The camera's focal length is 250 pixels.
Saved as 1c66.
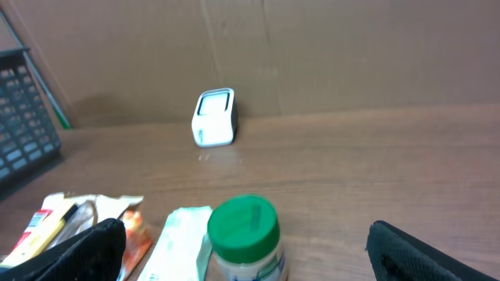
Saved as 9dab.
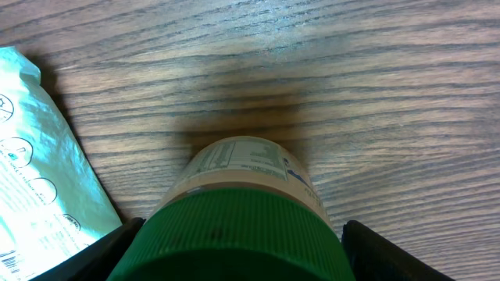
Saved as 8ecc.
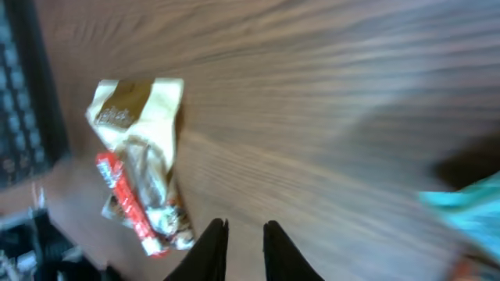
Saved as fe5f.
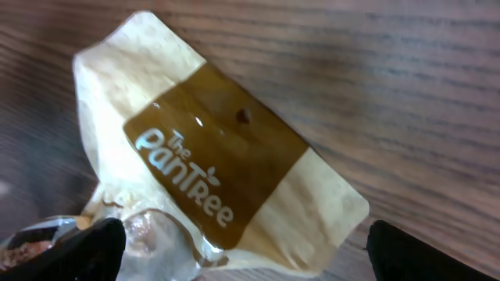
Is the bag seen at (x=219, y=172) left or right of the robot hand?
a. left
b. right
a. left

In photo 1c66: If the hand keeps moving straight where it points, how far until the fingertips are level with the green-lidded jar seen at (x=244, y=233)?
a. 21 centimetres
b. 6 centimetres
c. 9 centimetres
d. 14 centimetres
c. 9 centimetres

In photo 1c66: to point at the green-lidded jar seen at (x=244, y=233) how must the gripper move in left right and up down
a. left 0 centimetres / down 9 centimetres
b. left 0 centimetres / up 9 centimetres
a. left 0 centimetres / down 9 centimetres

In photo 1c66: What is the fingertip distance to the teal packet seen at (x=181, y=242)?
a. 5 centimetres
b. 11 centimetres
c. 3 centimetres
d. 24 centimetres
d. 24 centimetres

